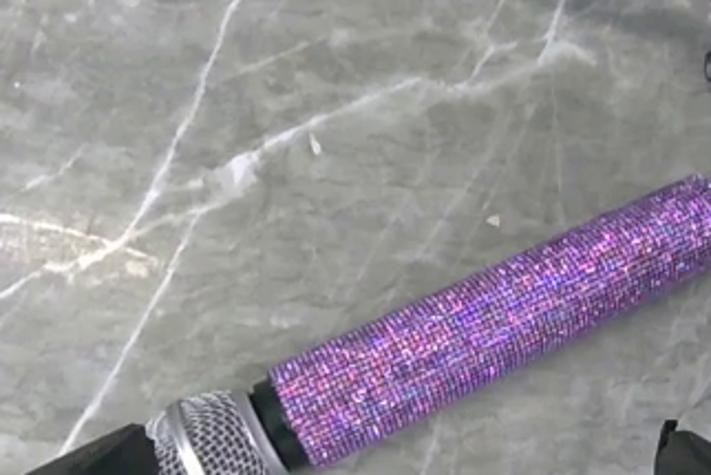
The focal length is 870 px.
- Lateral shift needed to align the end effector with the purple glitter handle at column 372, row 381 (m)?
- left 0.018 m
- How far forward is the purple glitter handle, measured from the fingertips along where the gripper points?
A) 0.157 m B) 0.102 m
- B
